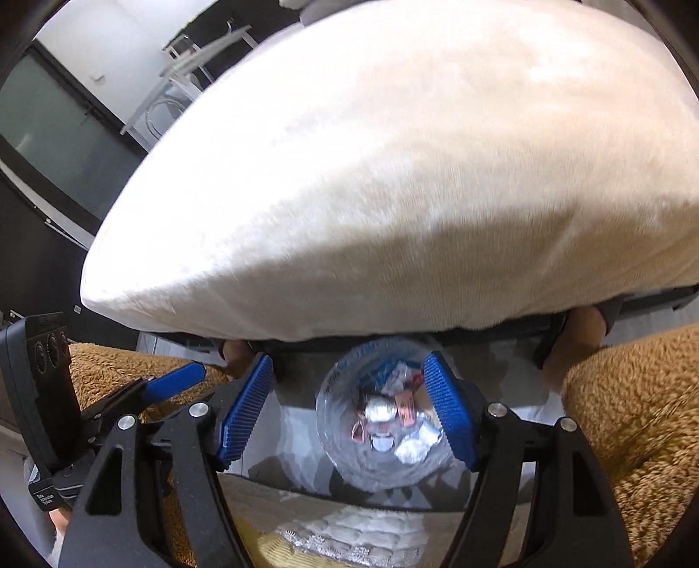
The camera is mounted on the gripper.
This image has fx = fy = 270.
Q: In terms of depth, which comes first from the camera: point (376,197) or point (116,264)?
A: point (376,197)
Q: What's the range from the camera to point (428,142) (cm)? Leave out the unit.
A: 12.1
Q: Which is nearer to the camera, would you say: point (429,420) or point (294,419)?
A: point (429,420)
